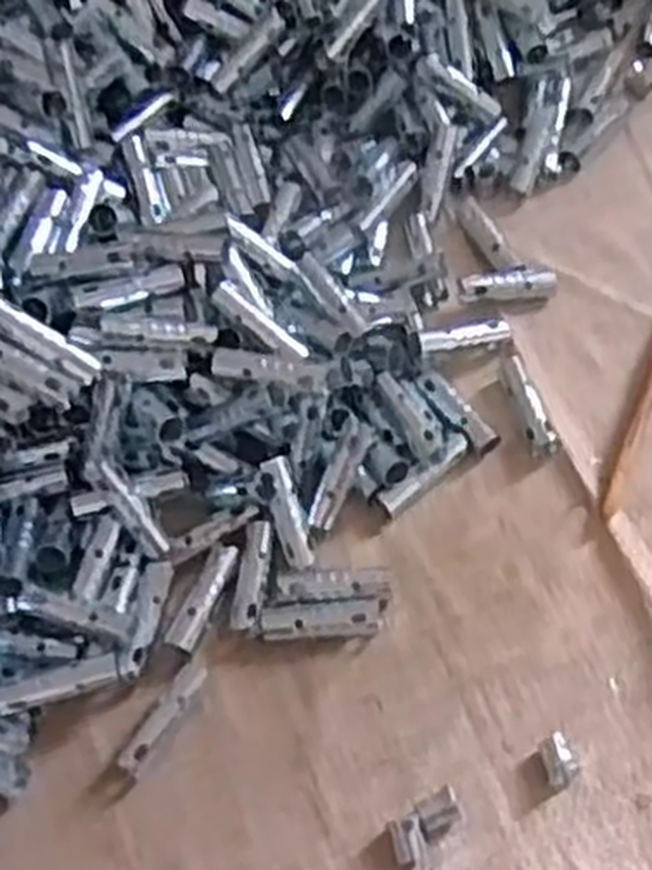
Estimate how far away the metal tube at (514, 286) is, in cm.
43.1
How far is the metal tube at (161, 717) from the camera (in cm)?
35.1
